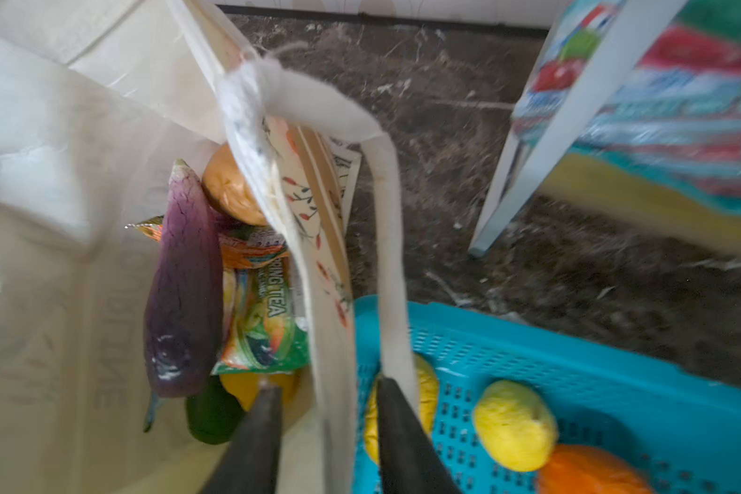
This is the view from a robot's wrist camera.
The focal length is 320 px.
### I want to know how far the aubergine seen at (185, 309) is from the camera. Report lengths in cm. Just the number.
16.5

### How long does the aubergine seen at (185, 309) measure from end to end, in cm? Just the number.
14.0

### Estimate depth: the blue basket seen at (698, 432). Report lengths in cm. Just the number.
20.1

